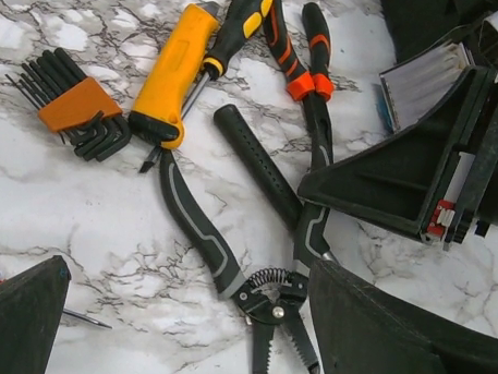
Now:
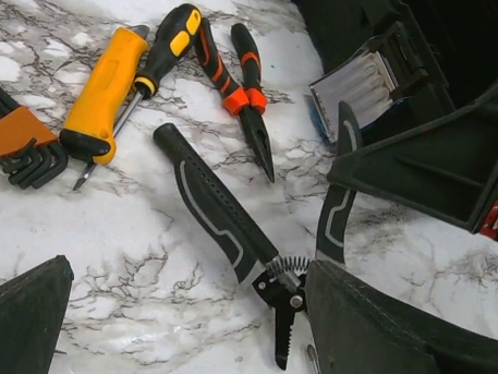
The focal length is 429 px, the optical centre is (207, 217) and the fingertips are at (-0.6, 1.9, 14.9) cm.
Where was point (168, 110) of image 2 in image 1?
[231, 91]
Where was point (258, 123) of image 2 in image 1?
[322, 111]
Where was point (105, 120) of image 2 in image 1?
[174, 104]
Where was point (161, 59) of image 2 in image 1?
[232, 40]
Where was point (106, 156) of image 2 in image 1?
[174, 142]
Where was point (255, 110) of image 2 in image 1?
[320, 97]
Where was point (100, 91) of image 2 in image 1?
[171, 72]
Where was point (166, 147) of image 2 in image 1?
[226, 130]
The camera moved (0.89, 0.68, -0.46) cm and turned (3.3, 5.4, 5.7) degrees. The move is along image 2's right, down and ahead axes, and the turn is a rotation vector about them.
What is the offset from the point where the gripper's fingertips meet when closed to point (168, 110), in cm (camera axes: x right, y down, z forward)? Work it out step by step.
Match in image 1: (231, 91)
Lens distortion: small
Without the rotation = (231, 91) rotated by (-3.3, -5.4, -5.7) degrees = (179, 118)
Disparity in x = 179 - 168 = 11 px
Pixels from centre = 179 - 207 = -28 px
Depth = (focal length * move right - pixels from centre * move ahead) / disparity = (429 * 0.89 - (-28) * (-0.46)) / 11 = (381.81 - 12.88) / 11 = 368.93 / 11 = 33.5 cm
Right of the camera = (x - centre x) * depth / focal length = (168 - 207) * 33.5 / 429 = -3.0 cm
Down from the camera = (y - centre y) * depth / focal length = (110 - 217) * 33.5 / 429 = -8.4 cm
Offset = (right, down, depth) - fingertips = (-3.0, -8.4, 33.5) - (-0.6, 1.9, 14.9) = (-2.4, -10.3, 18.6) cm
Would the fingertips close on that exact spot? no
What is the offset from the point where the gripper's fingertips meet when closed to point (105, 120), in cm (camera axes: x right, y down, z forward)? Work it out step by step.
Match in image 1: (174, 104)
Lens distortion: too large to triangulate
Depth by eye ~ 28.1 cm
Right of the camera = (x - centre x) * depth / focal length = (105 - 207) * 28.1 / 429 = -6.7 cm
Down from the camera = (y - centre y) * depth / focal length = (120 - 217) * 28.1 / 429 = -6.4 cm
Offset = (right, down, depth) - fingertips = (-6.7, -6.4, 28.1) - (-0.6, 1.9, 14.9) = (-6.1, -8.3, 13.2) cm
Would the fingertips close on that exact spot? no
